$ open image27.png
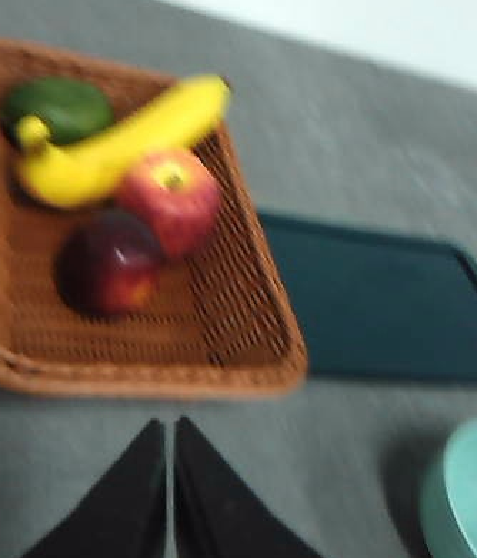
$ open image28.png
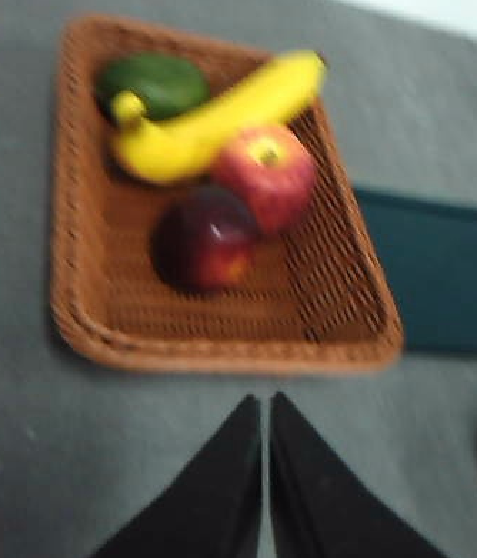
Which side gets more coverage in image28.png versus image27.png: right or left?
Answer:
left
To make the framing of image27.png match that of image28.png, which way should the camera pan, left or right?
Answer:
left
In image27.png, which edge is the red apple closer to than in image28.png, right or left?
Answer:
left
